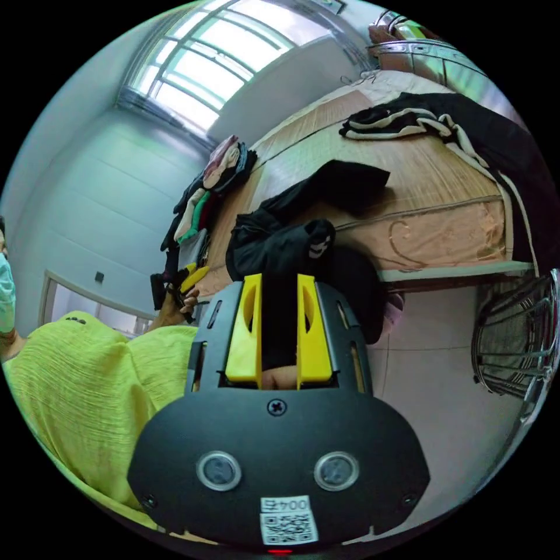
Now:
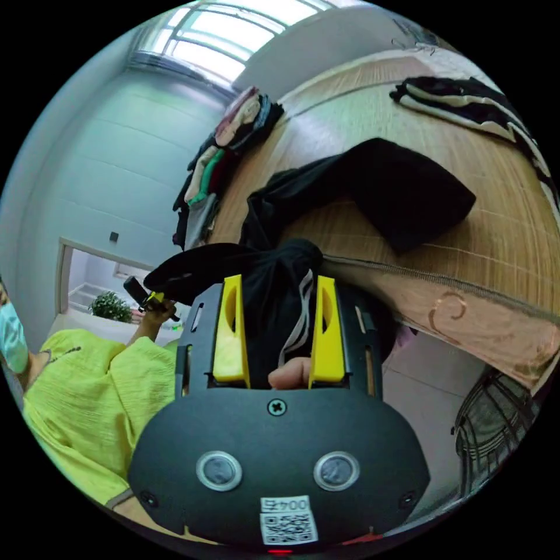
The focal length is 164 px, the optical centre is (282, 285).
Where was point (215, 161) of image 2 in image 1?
[203, 201]
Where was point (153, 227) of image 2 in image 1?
[137, 270]
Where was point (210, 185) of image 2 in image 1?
[200, 223]
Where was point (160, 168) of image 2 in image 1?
[144, 213]
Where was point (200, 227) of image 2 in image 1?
[196, 256]
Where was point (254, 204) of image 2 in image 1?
[255, 217]
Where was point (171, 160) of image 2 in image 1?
[154, 206]
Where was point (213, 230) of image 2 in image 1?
[208, 258]
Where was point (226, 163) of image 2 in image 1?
[212, 203]
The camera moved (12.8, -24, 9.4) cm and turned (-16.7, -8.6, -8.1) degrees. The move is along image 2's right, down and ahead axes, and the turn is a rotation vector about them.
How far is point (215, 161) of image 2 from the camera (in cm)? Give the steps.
Match in image 1: (203, 201)
Lens distortion: too large to triangulate
Depth ≈ 107.9 cm
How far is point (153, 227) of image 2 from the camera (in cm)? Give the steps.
Match in image 1: (137, 270)
Lens distortion: too large to triangulate
Depth ≈ 198.0 cm
